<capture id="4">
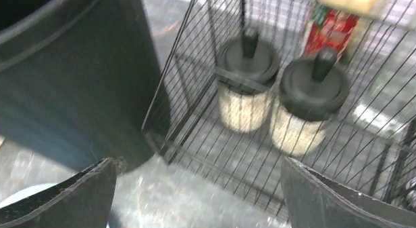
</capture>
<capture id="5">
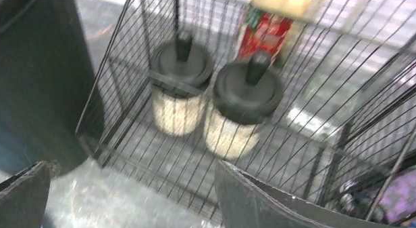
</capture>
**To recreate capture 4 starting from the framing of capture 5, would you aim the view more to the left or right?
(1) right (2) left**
2

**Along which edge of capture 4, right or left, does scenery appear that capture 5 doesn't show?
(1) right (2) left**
2

